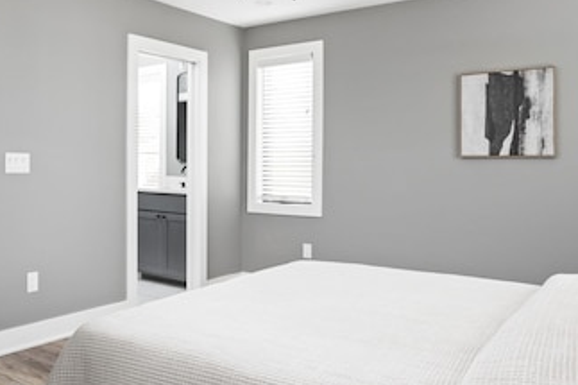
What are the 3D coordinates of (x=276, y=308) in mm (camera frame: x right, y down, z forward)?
(-54, 407, 2070)

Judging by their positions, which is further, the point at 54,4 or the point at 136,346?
the point at 54,4

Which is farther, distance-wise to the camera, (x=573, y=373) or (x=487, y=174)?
(x=487, y=174)

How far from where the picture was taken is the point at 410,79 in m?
4.56

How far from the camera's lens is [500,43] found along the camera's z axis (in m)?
4.24

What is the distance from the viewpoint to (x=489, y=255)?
4346 mm

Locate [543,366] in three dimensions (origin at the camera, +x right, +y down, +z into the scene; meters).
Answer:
(0.54, 0.37, 1.37)

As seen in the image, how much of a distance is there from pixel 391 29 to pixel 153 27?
1.87 metres

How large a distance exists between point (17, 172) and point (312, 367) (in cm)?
259

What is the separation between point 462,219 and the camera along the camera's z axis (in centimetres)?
443

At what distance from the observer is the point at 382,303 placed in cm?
219

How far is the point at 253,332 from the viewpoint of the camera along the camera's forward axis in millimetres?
1763

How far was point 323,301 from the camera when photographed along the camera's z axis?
7.21ft

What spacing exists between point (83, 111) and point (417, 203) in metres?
2.59

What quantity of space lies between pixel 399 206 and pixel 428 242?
339 millimetres

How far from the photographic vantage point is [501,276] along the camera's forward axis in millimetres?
4310

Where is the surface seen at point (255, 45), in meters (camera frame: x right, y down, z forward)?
(-0.33, -1.37, 5.29)

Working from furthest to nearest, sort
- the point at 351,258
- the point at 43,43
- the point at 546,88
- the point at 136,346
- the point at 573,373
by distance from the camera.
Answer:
the point at 351,258, the point at 546,88, the point at 43,43, the point at 136,346, the point at 573,373

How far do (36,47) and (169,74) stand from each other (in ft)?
7.76

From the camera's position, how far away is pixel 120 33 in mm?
4014

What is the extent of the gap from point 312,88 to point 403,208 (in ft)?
4.19

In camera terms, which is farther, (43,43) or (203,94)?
(203,94)

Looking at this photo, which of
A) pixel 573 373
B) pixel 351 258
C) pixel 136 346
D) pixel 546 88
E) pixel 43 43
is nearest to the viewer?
pixel 573 373
